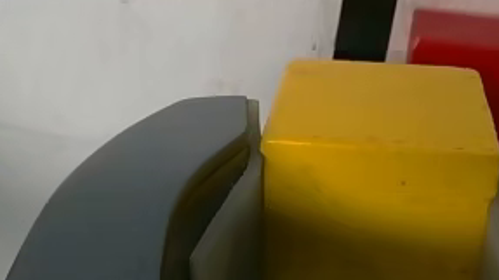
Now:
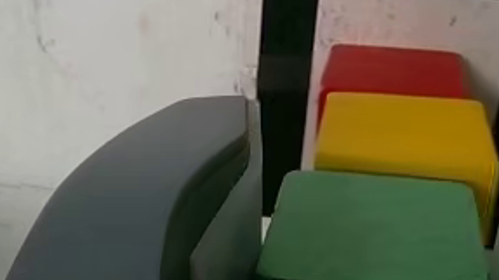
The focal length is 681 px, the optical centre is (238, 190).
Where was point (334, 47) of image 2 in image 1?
[415, 11]
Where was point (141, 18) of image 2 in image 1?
out of view
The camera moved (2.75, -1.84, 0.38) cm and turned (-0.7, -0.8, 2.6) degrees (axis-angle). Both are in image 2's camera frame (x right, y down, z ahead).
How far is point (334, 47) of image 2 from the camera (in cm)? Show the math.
Same point in image 1: (415, 11)
Lens distortion: small
Corrected for the turn = (415, 11) rotated by (0.7, 0.8, -2.6) degrees = (417, -7)
Parallax in x = 417 - 334 = 83 px
Pixels from centre = 417 - 238 = 179 px
Depth = (focal length · move right - pixels from centre · move ahead) / parallax = (681 · 2.75 - 179 · 0.38) / 83 = (1872.75 - 68.02) / 83 = 1804.73 / 83 = 21.7 cm
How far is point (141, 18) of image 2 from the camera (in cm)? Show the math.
Same point in image 1: out of view, so can't triangulate
Depth by eye ≈ 22.4 cm
